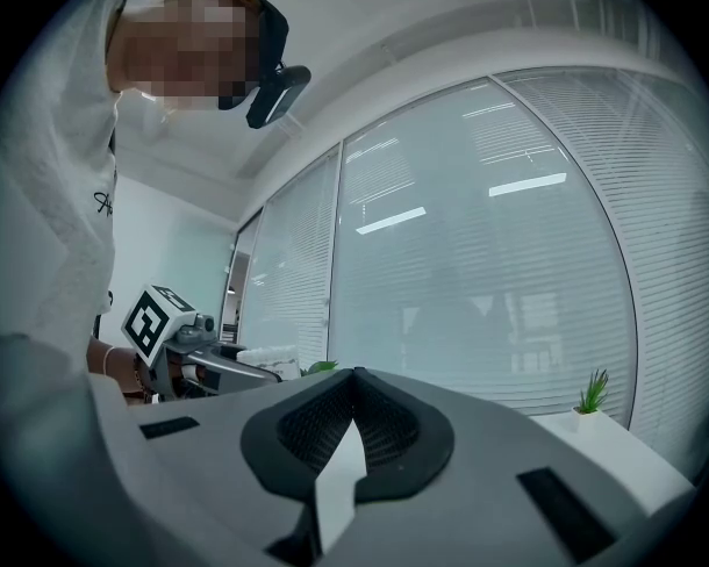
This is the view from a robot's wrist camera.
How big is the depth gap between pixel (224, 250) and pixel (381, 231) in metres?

1.33 m.

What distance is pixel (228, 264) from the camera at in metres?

2.03 m.

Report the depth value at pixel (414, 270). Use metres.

0.57 m.

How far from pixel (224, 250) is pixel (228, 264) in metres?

0.20 m.

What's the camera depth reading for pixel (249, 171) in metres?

2.33 m.

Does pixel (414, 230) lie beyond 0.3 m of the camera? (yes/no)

Yes.

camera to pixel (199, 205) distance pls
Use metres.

1.77 m.

